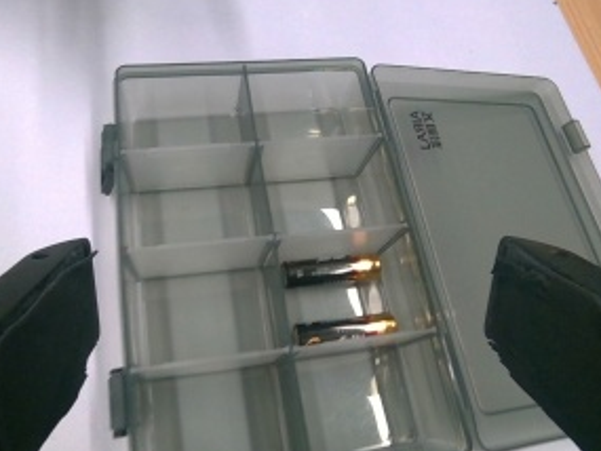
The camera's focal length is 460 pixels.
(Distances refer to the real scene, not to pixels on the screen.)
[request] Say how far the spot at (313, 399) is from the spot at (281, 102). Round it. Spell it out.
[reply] sixteen centimetres
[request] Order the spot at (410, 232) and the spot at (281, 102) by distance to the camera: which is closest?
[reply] the spot at (410, 232)
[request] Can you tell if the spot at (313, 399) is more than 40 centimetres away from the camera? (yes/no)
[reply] no
